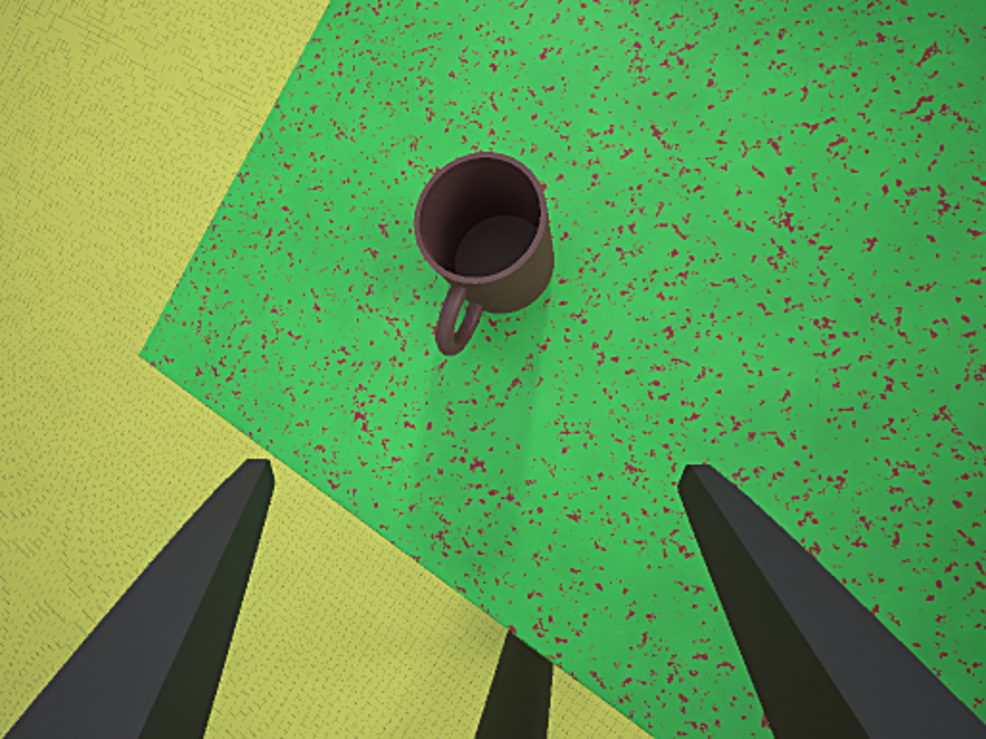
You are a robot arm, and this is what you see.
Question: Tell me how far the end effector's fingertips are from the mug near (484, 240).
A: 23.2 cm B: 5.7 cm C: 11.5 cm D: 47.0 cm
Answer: A

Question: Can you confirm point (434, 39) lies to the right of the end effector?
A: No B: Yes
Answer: A

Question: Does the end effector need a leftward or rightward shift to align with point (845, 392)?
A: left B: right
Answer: B

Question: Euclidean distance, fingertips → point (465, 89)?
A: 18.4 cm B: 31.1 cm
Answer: B

